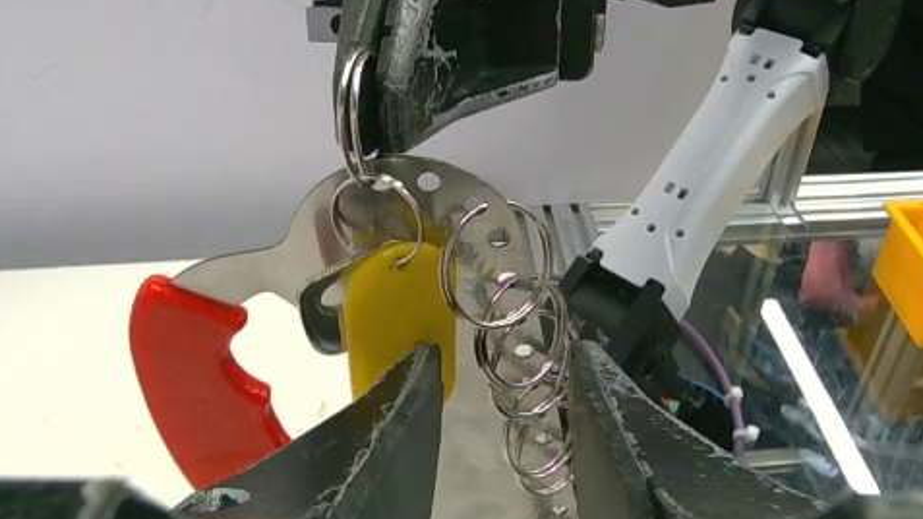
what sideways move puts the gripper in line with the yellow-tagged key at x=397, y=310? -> left 2 cm
